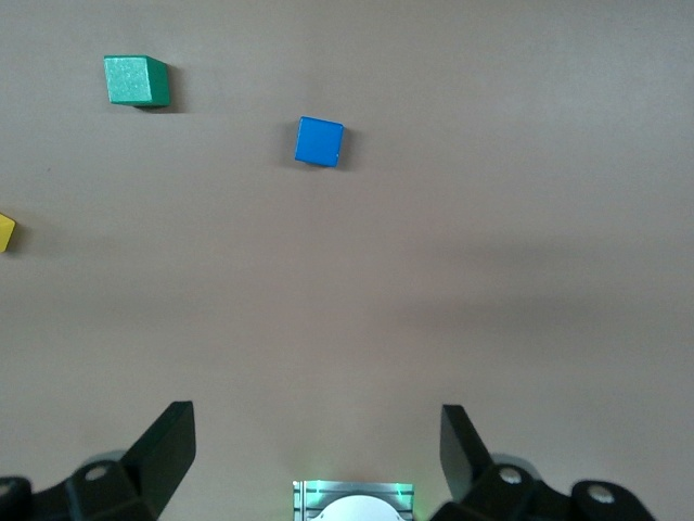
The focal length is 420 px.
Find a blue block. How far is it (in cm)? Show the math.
Pixel: (320, 142)
Endpoints: (314, 164), (323, 119)
Size in pixels = sqrt((323 - 314)^2 + (164 - 119)^2) = 46 px
True size: about 5.1 cm
Distance from the camera = focal length * true size / size in pixels = 420 * 5.1 / 46 = 46.6 cm
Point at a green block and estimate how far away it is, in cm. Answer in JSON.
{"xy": [136, 81], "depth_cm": 46.5}
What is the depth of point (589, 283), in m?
0.590
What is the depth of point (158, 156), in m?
0.539
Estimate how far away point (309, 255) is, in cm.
57.7
